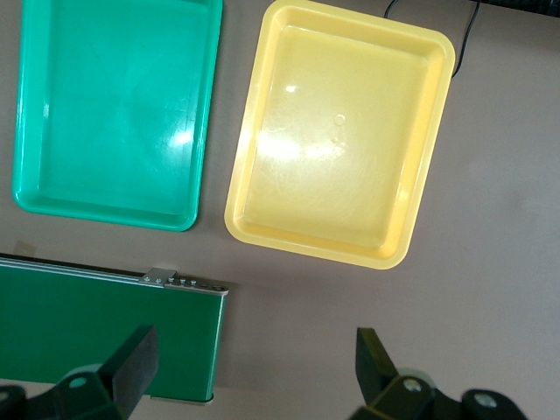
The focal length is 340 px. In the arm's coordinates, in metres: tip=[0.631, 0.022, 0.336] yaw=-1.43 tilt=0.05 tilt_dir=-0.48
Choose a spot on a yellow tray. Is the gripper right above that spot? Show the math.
Yellow tray: pixel (348, 87)
Going straight down, the gripper lands at: (265, 237)
Offset right in the image: about 0.121 m
Offset up in the image: about 0.212 m
Image right, in the arm's axes = (cos(yaw), sin(yaw)) = (cos(-1.43), sin(-1.43)) = (0.140, -0.990)
Image up, in the arm's axes = (-sin(yaw), cos(yaw)) = (0.990, 0.140)
Move = offset right * image right + offset up * image up = 0.121 * (0.140, -0.990) + 0.212 * (0.990, 0.140) = (0.227, -0.090) m
Target = tip + move = (0.631, 0.022) + (0.227, -0.090) = (0.858, -0.068) m
Length of the move = sqrt(0.227^2 + (-0.090)^2) = 0.244 m
Lined up (within 0.02 m)? 0.244 >= 0.02, so no
